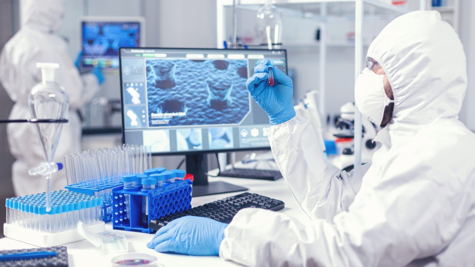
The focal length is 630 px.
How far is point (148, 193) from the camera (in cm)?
149.5
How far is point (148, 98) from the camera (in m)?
1.864
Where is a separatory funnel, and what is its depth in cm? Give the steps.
Position in the image: (52, 110)
Opposite edges: (48, 63), (48, 211)
Size in pixels = 211 - 63 = 148 px
Actual size ≈ 33.0 cm
Distance = focal length · actual size / size in pixels = 630 · 33.0 / 148 = 140.5 cm
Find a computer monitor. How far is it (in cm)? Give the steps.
Position in the image: (193, 103)
Opposite edges: (121, 90), (268, 118)
Size in pixels = √((268 - 121)² + (118 - 90)²) = 150 px
Actual size ≈ 45.2 cm
Distance = focal length · actual size / size in pixels = 630 · 45.2 / 150 = 189.8 cm
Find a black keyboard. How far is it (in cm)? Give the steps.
Position in the image: (221, 208)
Opposite edges: (148, 222), (282, 202)
Size in pixels = √((282 - 148)² + (222 - 202)²) = 135 px
Actual size ≈ 35.0 cm
Distance = focal length · actual size / size in pixels = 630 · 35.0 / 135 = 163.3 cm
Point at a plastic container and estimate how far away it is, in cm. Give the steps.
Position in the image: (156, 205)
Opposite edges: (113, 216), (191, 192)
Size in pixels = √((191 - 113)² + (216 - 192)²) = 82 px
Actual size ≈ 19.7 cm
Distance = focal length · actual size / size in pixels = 630 · 19.7 / 82 = 151.4 cm
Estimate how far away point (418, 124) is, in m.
1.422
